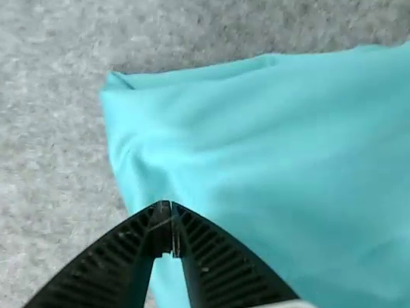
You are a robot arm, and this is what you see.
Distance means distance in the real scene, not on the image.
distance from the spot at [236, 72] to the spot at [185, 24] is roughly 0.031 metres
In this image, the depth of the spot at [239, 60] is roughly 0.161 metres.
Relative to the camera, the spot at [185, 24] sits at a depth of 0.156 metres.
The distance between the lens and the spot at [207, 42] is 0.158 metres.
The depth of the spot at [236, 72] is 0.160 metres.
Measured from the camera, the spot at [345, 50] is 0.164 metres away.
